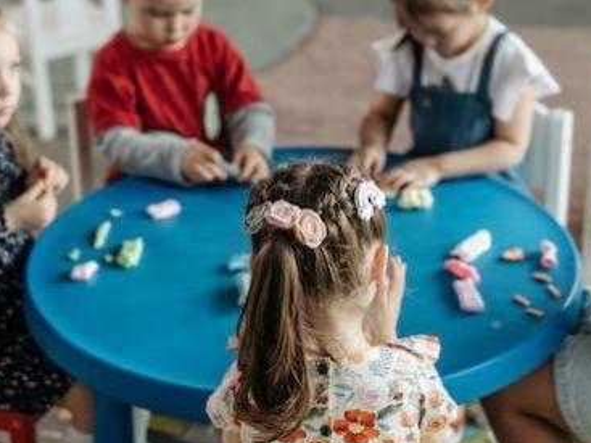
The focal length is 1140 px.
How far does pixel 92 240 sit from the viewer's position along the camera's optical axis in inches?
70.0

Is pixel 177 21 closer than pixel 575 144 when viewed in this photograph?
Yes

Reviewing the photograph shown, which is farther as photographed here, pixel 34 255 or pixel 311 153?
pixel 311 153

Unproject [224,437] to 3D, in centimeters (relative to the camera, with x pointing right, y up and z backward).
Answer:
(-8, -26, -137)

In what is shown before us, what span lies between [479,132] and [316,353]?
93 cm

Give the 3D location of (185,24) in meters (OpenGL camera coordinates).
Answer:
(-0.20, 0.36, -2.07)

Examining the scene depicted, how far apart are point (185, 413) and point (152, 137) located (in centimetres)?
72

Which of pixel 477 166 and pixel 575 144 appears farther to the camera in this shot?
pixel 575 144

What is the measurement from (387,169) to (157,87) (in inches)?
18.2

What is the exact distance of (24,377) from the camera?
5.78 feet

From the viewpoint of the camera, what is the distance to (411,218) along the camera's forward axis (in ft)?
5.96

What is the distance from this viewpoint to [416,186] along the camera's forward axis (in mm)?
1895

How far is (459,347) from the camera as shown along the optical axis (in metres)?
1.48

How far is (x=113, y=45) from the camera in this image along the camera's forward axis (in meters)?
2.11

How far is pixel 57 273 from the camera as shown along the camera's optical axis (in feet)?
5.54

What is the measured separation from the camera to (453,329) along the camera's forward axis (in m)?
1.52

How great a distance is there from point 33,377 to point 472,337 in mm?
693

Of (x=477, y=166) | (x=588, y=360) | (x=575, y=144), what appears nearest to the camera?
(x=588, y=360)

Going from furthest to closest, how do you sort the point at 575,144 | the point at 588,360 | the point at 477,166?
the point at 575,144 > the point at 477,166 > the point at 588,360

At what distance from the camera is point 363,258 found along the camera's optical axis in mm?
1230

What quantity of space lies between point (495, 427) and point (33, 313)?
28.3 inches

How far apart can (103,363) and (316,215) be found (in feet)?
1.44

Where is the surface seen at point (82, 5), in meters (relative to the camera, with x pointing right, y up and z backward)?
(-0.68, 0.69, -3.66)
